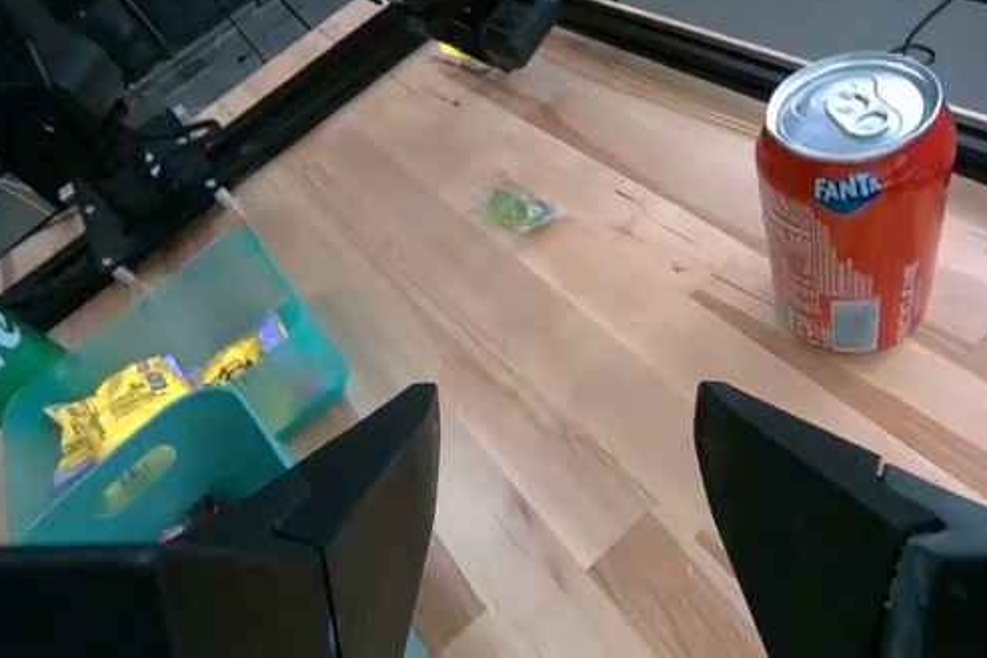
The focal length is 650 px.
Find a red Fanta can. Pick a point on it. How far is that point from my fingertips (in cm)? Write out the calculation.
Where the fingertips would meet: at (578, 409), depth ≈ 10.9 cm
Red Fanta can: at (855, 199), depth ≈ 21.8 cm
Ahead = object depth − fingertip depth = 21.8 − 10.9 = 10.9 cm
Right of the fingertips ≈ 10.5 cm
Down from the fingertips ≈ -5.2 cm
Distance = √(ahead² + right² + down²) = √(10.9² + 10.5² + (-5.2)²) = 16.0 cm
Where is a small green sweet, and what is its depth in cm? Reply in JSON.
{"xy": [517, 209], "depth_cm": 43.9}
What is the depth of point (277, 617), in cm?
4.9
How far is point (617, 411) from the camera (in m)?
0.325
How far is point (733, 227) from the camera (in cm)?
36.7
